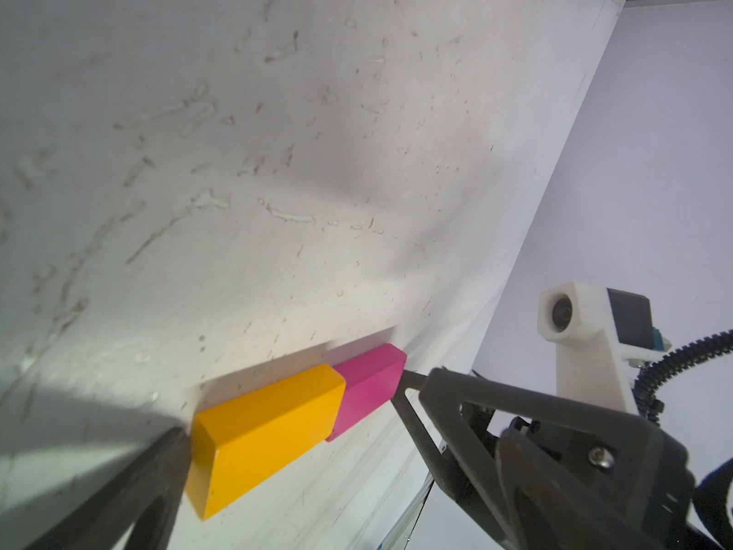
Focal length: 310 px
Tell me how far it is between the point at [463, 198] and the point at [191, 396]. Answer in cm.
~18.2 centimetres
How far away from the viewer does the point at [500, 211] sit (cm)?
~28.6 centimetres
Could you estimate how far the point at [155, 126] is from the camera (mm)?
~59 millimetres
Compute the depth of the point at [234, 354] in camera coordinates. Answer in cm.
~9.8 centimetres
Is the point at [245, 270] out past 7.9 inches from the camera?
no
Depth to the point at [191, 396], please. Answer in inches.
~3.6 inches
